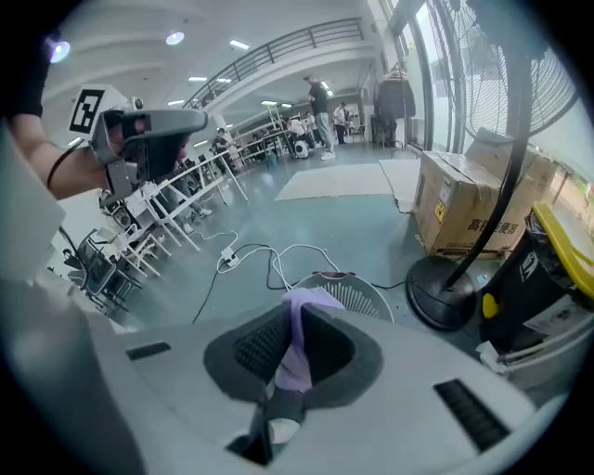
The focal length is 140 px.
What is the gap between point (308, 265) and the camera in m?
0.828

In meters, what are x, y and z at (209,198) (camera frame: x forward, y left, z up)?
(2.756, 1.900, 0.771)

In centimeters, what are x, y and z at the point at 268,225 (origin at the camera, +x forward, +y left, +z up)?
(126.8, 24.7, 7.4)

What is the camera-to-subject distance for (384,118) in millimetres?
1805

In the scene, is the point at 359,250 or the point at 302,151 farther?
the point at 302,151

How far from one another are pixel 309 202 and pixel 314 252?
2.180ft

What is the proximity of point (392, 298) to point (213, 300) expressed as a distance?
3.427 ft

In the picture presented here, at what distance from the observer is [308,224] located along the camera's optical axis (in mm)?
1124

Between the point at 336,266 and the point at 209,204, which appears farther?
the point at 209,204

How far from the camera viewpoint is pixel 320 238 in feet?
3.186

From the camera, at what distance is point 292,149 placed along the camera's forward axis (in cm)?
313.5

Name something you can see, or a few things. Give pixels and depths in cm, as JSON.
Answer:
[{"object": "glossy grey-green floor", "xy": [343, 232], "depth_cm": 95.6}, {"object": "power strip", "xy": [230, 260], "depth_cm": 99.4}]

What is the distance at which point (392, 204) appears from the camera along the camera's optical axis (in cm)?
103.3

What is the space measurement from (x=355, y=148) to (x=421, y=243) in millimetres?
2930

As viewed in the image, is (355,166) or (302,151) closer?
(355,166)

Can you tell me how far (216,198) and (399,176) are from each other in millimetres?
3081

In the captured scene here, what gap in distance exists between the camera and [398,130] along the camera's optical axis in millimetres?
2048

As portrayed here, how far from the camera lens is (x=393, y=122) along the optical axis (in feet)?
6.638
